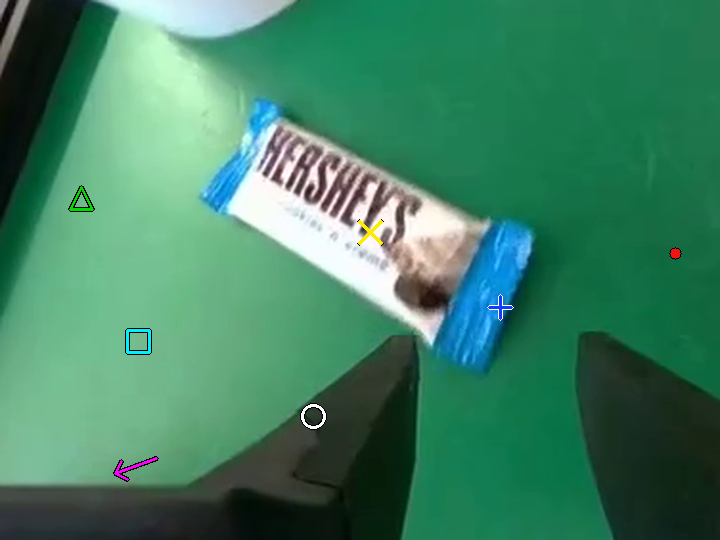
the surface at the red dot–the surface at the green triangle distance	19.0 cm
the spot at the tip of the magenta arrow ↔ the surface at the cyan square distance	3.9 cm
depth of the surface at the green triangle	22.4 cm
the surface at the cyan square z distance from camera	19.8 cm
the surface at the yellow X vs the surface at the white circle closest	The surface at the white circle
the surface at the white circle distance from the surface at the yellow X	8.0 cm
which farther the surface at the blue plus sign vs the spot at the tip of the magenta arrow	The spot at the tip of the magenta arrow
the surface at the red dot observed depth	11.9 cm
